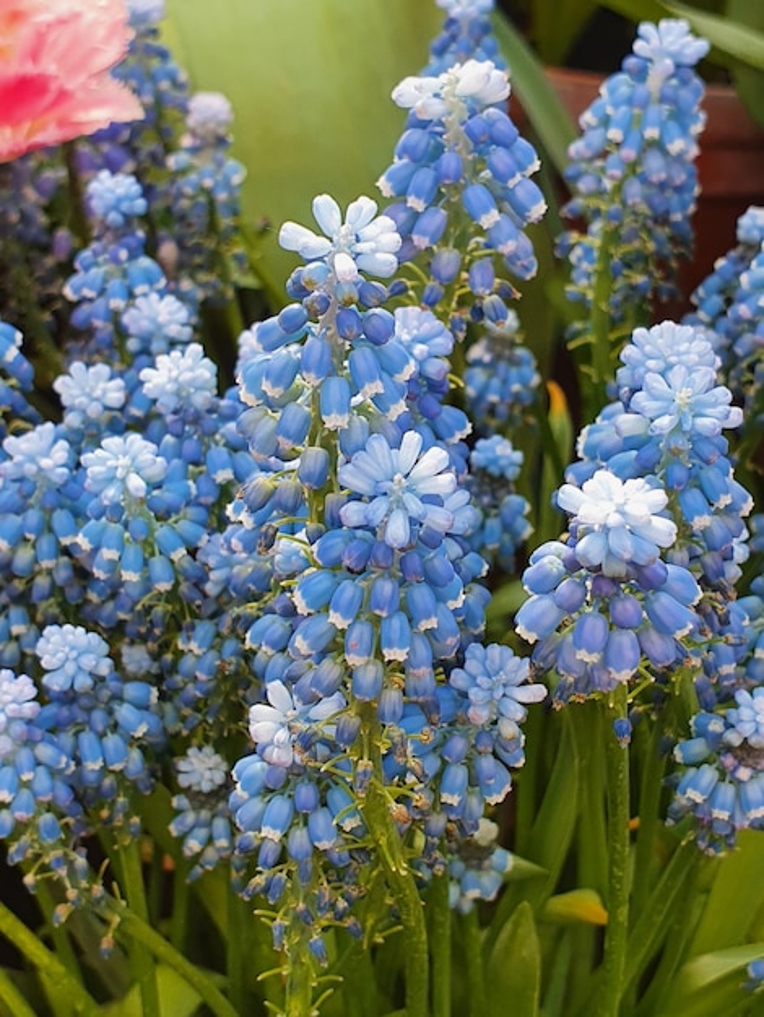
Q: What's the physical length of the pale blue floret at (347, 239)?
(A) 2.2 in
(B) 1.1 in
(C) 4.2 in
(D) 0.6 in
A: (D) 0.6 in
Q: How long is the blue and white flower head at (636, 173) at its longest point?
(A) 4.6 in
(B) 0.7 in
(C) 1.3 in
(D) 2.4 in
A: (D) 2.4 in
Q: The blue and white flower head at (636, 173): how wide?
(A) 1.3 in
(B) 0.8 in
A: (B) 0.8 in
